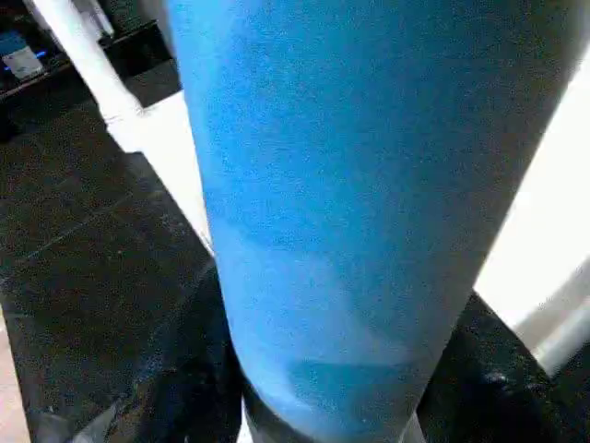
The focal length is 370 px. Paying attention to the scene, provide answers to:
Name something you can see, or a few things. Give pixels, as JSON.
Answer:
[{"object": "leg", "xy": [322, 185]}]

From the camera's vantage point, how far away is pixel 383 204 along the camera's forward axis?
4.2cm

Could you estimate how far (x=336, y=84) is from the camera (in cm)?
3.5

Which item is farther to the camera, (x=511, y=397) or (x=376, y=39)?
(x=511, y=397)

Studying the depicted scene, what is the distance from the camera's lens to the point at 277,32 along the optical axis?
0.110 ft

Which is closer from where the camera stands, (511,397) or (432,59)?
(432,59)

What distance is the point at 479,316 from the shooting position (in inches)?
2.92

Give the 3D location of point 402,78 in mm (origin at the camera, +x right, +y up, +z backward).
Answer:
(10, 14, -34)

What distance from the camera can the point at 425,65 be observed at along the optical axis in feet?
0.110

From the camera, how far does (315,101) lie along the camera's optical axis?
36 mm

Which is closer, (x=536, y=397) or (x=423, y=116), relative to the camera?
(x=423, y=116)

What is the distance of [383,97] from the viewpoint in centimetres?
3.5

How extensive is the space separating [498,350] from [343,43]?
6.2 cm

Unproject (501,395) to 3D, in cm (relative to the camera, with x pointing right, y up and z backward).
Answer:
(3.5, -2.9, -6.1)

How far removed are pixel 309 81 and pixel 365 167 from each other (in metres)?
0.011

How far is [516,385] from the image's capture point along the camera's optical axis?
0.201 feet
